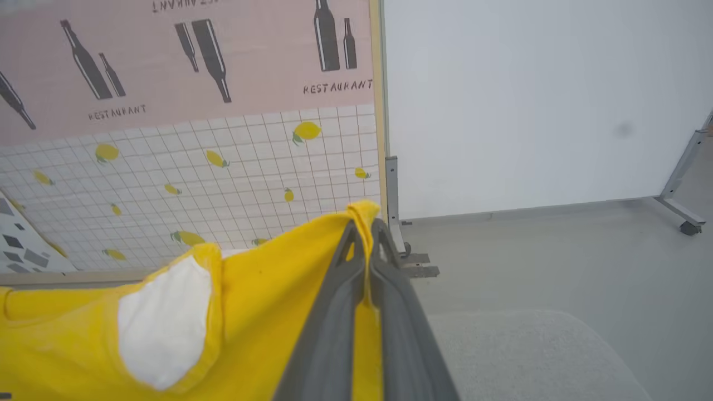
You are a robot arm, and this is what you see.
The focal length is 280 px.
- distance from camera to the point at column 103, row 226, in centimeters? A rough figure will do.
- 90 cm
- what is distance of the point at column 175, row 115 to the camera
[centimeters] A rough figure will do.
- 70 cm
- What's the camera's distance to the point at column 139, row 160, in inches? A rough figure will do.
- 30 in
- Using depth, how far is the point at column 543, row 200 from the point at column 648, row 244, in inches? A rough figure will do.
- 14 in
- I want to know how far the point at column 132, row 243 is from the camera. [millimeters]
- 950 mm
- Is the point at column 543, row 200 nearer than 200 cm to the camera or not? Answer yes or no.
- Yes
